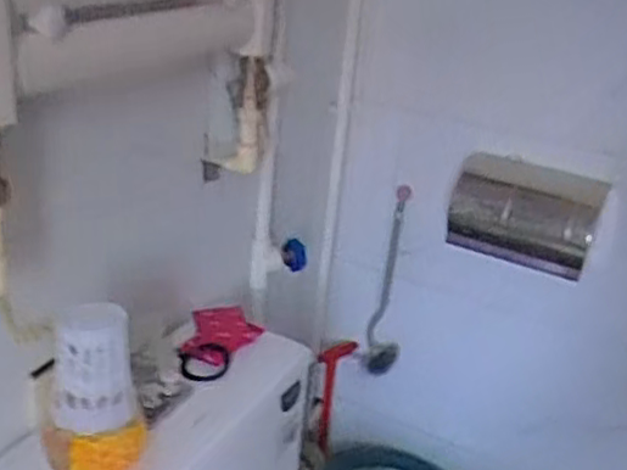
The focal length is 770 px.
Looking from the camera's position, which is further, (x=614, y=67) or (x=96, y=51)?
(x=614, y=67)

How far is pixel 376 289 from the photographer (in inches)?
55.16

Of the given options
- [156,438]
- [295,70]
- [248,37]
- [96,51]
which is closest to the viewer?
[96,51]

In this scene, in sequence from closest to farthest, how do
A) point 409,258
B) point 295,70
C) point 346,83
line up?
point 295,70 → point 346,83 → point 409,258

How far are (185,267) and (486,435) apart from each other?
702mm

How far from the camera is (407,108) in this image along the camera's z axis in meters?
1.255

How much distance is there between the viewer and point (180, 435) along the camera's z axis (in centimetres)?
82.1

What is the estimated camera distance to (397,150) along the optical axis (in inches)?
50.70

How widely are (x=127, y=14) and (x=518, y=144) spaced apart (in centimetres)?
70.5

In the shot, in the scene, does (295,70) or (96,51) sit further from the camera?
(295,70)

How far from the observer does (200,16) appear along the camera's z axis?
2.568ft

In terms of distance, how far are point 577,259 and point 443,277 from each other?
0.320 metres

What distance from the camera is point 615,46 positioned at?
46.12 inches

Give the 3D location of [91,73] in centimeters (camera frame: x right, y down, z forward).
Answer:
(-20.3, -14.8, 69.8)

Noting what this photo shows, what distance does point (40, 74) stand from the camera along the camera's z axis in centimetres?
66.2

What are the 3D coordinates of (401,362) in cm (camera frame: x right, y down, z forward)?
(16.0, 23.3, 142.9)

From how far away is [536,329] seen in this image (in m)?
1.386

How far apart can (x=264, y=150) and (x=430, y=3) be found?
1.252 ft

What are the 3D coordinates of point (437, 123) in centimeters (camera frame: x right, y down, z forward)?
(20.5, -18.5, 129.6)

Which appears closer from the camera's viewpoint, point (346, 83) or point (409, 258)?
point (346, 83)

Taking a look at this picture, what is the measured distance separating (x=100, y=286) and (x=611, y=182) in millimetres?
746

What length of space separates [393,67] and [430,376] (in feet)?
1.887

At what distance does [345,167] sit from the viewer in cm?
125.2
